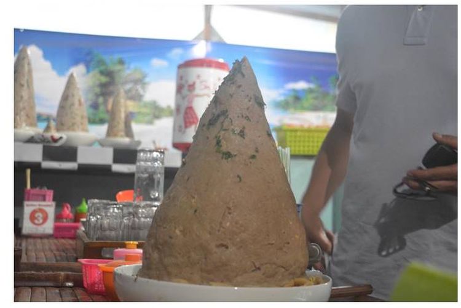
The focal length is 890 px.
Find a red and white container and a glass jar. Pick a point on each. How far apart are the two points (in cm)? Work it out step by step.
Red and white container: at (195, 95), depth ≈ 254.4 cm
Glass jar: at (149, 176), depth ≈ 211.0 cm
Gap in the image plane ≈ 23.7 cm
Depth gap = 254.4 - 211.0 = 43.4 cm
Straight-line distance = sqrt(gap in the image plane^2 + depth gap^2) = sqrt(23.7^2 + 43.4^2) = 49.4 cm
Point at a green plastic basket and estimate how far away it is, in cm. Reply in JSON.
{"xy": [301, 139], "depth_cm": 311.9}
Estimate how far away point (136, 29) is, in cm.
300.0
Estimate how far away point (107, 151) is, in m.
2.633
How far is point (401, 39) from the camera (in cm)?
172.3
